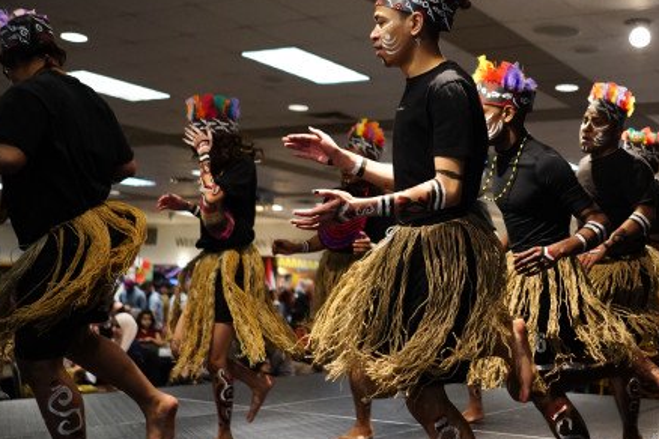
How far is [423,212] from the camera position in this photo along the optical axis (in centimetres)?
243

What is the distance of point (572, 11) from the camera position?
23.2 ft

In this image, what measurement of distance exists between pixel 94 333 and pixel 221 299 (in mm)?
1074

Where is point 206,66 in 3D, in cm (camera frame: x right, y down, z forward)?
(-119, -150, 936)

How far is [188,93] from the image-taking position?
10536mm

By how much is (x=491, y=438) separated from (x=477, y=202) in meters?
1.89

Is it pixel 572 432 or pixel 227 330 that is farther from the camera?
pixel 227 330

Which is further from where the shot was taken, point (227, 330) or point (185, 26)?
point (185, 26)

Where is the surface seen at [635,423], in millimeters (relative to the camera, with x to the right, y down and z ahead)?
(1196, 799, 3615)

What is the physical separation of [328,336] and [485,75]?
114cm

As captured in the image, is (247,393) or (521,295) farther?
(247,393)

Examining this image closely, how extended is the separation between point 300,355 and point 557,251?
1.08 metres

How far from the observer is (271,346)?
4.08m

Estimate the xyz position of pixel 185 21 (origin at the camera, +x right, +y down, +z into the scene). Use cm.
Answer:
(-118, -164, 790)

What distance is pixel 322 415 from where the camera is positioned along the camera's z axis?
5.06m

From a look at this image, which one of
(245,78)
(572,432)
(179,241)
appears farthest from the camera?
(179,241)

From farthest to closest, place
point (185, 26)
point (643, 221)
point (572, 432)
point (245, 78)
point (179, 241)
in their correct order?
point (179, 241) → point (245, 78) → point (185, 26) → point (643, 221) → point (572, 432)

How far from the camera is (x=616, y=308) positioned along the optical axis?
11.5 feet

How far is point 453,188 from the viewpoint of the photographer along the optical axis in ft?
7.55

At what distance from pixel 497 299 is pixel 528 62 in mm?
6517

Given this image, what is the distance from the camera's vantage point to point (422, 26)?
2.50m

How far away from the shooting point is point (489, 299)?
7.88 feet

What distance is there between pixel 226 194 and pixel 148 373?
14.0 ft
